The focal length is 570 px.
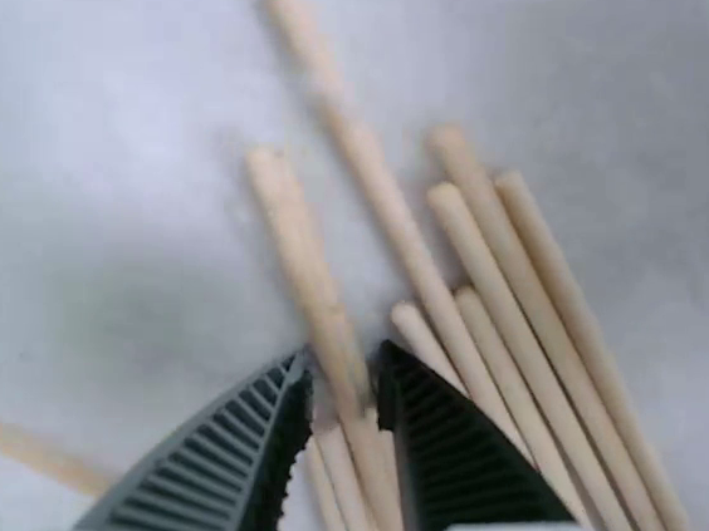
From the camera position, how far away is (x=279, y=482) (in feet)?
0.344

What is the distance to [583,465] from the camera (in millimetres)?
154

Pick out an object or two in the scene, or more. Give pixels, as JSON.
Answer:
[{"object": "single chopstick", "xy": [306, 250]}]

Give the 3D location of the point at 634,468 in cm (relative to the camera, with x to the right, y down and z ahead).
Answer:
(7.3, 5.4, 15.5)

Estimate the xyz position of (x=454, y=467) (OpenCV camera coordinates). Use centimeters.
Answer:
(1.7, 3.5, 9.9)

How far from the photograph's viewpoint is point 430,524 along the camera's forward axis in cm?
8.9

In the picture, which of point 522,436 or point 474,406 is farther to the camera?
point 522,436

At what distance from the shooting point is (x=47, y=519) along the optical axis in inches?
6.67

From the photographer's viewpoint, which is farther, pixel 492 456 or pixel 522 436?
pixel 522 436

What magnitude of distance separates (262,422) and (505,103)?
0.261 ft

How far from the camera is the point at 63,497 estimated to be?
165 millimetres

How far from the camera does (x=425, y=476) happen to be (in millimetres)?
98

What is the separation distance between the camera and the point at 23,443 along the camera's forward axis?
0.509 ft

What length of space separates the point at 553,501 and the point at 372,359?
6.7 centimetres

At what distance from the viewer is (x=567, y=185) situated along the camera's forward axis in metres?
0.125

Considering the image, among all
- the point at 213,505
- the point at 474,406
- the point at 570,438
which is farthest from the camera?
the point at 570,438

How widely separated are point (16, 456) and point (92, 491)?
24 mm

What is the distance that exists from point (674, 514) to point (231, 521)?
0.438ft
